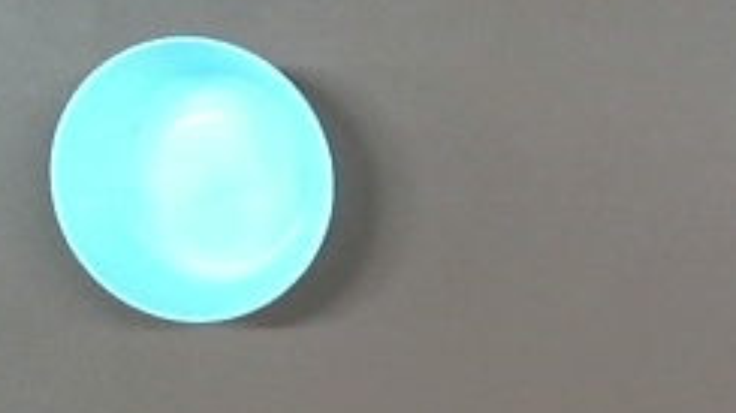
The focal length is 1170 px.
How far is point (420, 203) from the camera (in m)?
0.536
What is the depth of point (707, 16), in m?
0.520
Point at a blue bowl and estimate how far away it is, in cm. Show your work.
Location: (188, 152)
Edge pixels: (193, 37), (193, 321)
Span in the image = 321 - 37 = 284 px
Real span ≈ 12.1 cm
Depth = focal length × real span / span in the image = 1170 × 12.1 / 284 = 49.8 cm
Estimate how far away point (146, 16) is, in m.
0.519
